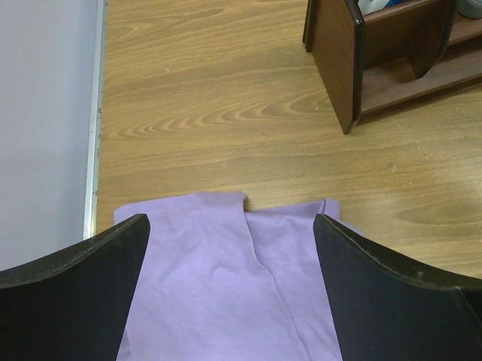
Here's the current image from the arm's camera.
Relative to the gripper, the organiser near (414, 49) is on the right.
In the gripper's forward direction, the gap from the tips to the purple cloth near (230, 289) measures 3.3 cm.
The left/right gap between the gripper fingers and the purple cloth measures 0.7 cm left.
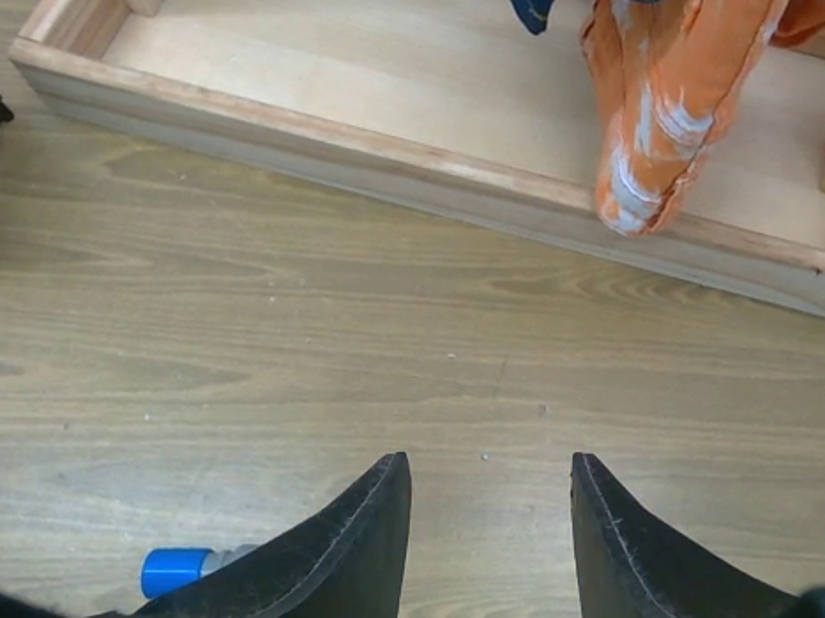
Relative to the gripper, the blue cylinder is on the left.
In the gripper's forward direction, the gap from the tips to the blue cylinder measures 7.7 cm.
